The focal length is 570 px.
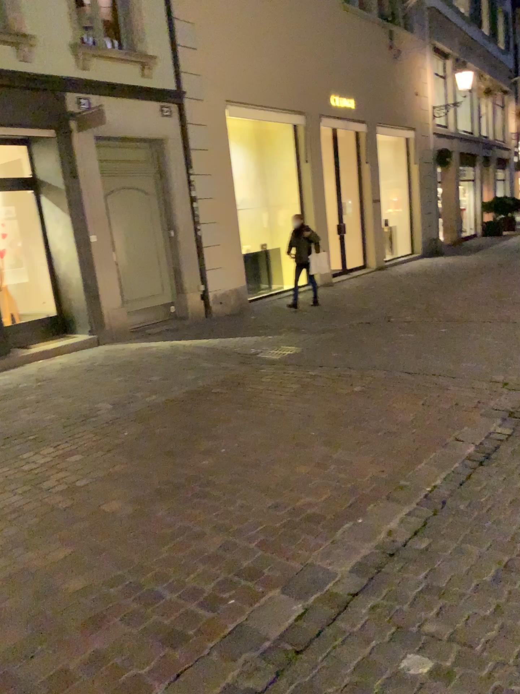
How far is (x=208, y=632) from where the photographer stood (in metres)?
2.00

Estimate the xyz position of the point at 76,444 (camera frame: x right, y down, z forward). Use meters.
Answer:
(-1.28, 0.74, 4.02)

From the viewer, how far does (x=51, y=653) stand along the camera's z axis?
1961 mm

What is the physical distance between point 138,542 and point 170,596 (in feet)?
1.55

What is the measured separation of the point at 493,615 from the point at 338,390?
2703mm

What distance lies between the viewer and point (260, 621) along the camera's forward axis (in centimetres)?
203

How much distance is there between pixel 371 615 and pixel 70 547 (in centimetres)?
141

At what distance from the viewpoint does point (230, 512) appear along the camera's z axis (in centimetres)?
282

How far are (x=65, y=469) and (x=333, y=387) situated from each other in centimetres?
214

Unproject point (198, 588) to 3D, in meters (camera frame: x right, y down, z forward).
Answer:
(-0.24, 0.97, 2.24)

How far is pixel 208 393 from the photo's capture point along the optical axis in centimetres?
495

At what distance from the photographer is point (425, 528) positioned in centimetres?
252

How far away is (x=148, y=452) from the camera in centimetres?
372

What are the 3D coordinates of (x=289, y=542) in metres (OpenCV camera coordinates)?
(0.14, 0.89, 2.51)

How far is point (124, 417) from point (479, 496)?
2.77m

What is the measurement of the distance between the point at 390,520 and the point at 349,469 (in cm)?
60

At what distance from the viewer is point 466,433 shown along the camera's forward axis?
3.55m

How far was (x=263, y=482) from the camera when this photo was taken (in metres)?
3.12
